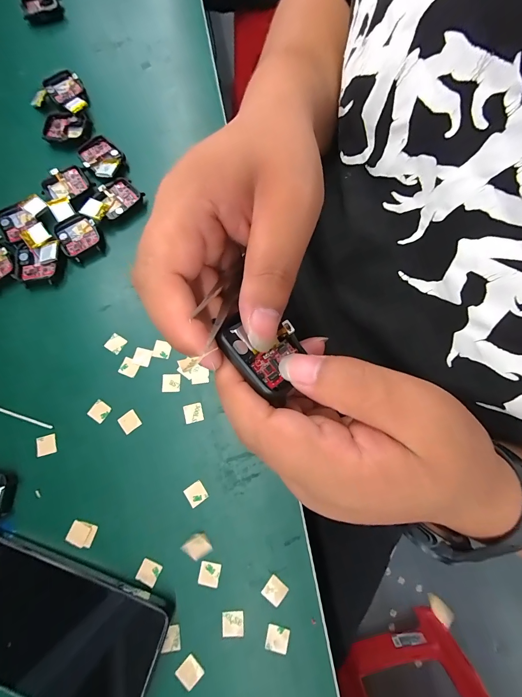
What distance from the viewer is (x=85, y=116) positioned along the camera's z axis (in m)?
0.330

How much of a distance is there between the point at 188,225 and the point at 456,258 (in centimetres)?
14.9

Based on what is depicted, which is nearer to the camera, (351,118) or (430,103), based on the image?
(430,103)

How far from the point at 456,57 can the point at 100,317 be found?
0.296 m

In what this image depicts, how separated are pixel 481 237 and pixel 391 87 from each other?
0.315ft

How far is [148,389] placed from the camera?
264 millimetres

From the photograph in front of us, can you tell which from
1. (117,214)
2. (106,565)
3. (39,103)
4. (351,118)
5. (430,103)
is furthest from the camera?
(39,103)

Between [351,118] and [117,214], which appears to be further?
[117,214]

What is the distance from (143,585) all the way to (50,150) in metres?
0.432

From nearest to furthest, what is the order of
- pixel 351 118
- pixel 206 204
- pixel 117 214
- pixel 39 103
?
1. pixel 206 204
2. pixel 351 118
3. pixel 117 214
4. pixel 39 103

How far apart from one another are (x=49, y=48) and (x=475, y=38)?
0.478 m

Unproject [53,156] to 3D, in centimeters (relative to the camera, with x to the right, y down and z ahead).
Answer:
(-22.7, -21.0, 33.2)

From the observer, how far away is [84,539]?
0.765 feet

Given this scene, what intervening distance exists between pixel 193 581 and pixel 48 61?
1.839 feet

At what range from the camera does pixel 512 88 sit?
0.409 ft

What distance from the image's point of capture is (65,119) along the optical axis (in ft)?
1.070

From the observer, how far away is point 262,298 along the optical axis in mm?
133

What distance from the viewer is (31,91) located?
0.343m

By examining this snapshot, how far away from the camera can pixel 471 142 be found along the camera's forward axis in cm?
14.4

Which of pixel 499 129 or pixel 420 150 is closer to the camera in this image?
pixel 499 129

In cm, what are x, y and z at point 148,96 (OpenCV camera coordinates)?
(-13.0, -28.9, 34.8)

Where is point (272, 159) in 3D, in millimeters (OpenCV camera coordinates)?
(5, -81, 130)

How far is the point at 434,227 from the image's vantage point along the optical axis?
0.178 metres
